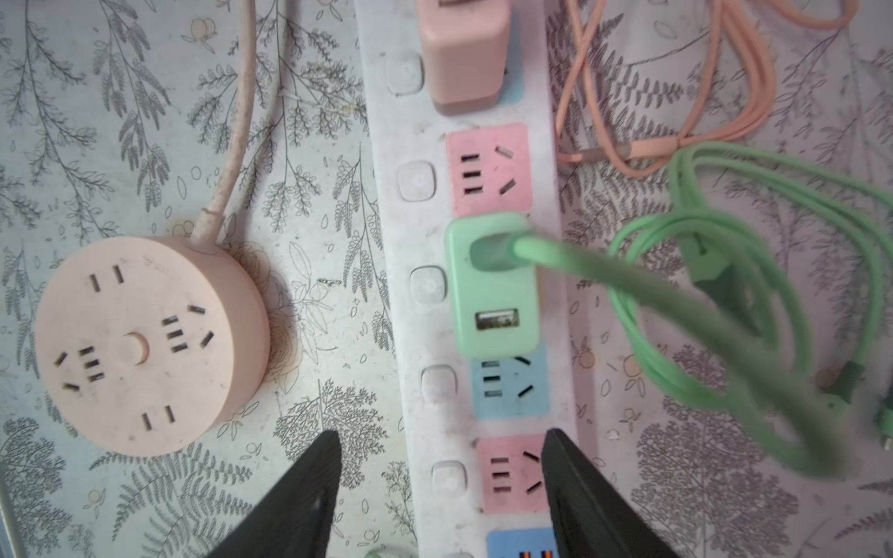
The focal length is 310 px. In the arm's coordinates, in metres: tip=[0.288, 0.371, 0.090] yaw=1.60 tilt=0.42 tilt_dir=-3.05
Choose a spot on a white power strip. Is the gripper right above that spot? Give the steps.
White power strip: at (382, 145)
Going straight down, the gripper lands at: (440, 388)
Gap right in the picture ≈ -0.024 m
Gap up in the picture ≈ 0.100 m
Picture right, in the arm's axes = (cos(yaw), sin(yaw)) = (cos(1.60), sin(1.60)) = (-0.029, 1.000)
Picture up, in the arm's axes = (-sin(yaw), cos(yaw)) = (-1.000, -0.029)
Move = gap right · picture right + gap up · picture up = -0.024 · (-0.029, 1.000) + 0.100 · (-1.000, -0.029) = (-0.099, -0.027) m
Target = tip + move = (0.288, 0.371) + (-0.099, -0.027) = (0.189, 0.344) m
Length of the move = √((-0.099)² + (-0.027)²) = 0.103 m
Lined up (within 0.02 m)? 0.103 ≥ 0.02, so no
